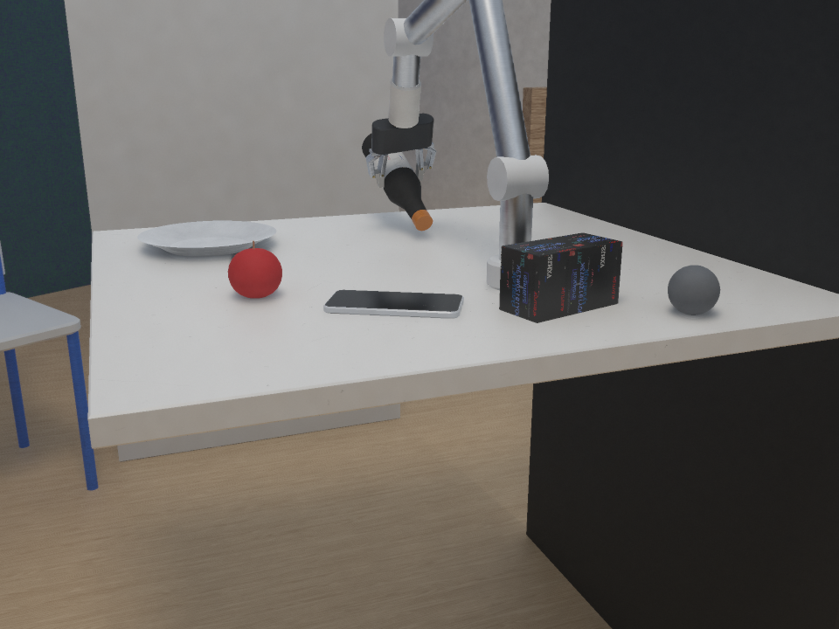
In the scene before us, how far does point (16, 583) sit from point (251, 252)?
1206 millimetres

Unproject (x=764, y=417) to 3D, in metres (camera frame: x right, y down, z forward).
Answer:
(0.489, 0.146, 1.154)

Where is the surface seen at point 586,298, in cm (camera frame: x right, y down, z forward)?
(19.2, -1.9, 93.3)

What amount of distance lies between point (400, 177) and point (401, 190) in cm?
2.2

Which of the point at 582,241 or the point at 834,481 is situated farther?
the point at 834,481

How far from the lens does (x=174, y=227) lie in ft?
4.32

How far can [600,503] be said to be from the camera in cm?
159.2

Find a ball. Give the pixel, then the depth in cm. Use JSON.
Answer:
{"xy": [693, 290], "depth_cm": 89.5}

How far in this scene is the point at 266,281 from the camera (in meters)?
0.96

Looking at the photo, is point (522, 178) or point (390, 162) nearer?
point (522, 178)

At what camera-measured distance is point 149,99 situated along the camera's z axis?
2.03 m

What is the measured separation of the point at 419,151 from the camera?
1.33 metres

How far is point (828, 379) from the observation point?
1.04 metres

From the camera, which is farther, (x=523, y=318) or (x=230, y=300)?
(x=230, y=300)

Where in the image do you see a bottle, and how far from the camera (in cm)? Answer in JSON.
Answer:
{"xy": [402, 186], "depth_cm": 133.3}

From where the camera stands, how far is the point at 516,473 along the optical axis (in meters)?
2.21

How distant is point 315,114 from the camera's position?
2187mm

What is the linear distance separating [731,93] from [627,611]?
95.9cm

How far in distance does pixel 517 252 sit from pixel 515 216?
0.377 feet
